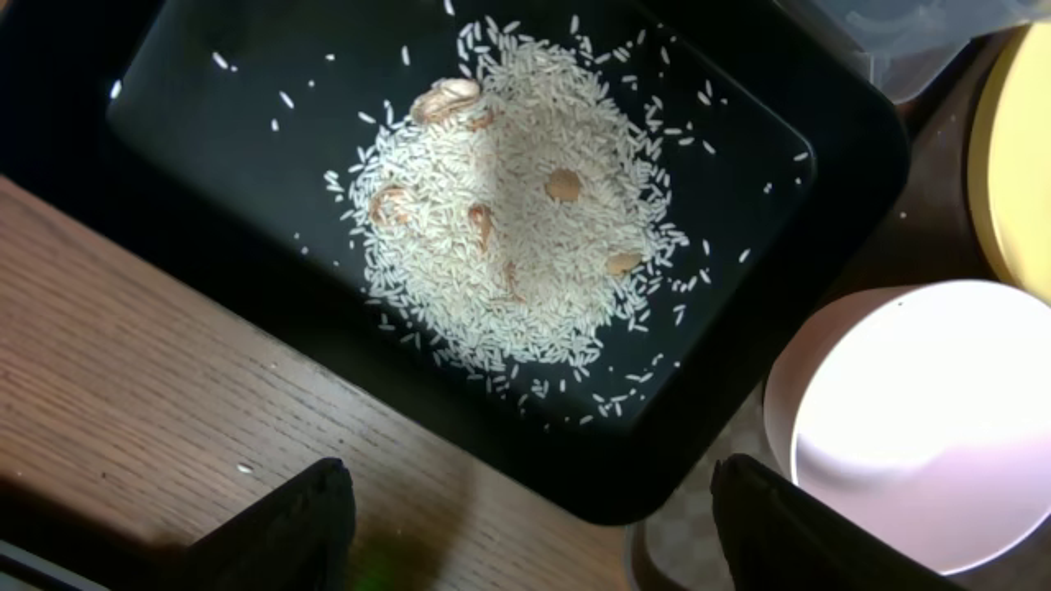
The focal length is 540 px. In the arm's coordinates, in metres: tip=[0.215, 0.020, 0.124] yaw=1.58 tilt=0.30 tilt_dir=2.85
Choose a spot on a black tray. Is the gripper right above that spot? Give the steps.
Black tray: pixel (206, 187)
Spot straight below the gripper: (498, 324)
Gap right in the picture ≈ -0.114 m
Gap up in the picture ≈ 0.055 m
Picture right, in the arm's axes = (cos(yaw), sin(yaw)) = (cos(1.58), sin(1.58)) = (-0.009, 1.000)
Picture up, in the arm's axes = (-sin(yaw), cos(yaw)) = (-1.000, -0.009)
Move = gap right * picture right + gap up * picture up = -0.114 * (-0.009, 1.000) + 0.055 * (-1.000, -0.009) = (-0.054, -0.114) m
New position = tip + move = (0.215, 0.020) + (-0.054, -0.114) = (0.161, -0.094) m
Length of the move = sqrt((-0.054)^2 + (-0.114)^2) = 0.126 m
Lined up (within 0.02 m)? 0.126 >= 0.02, so no
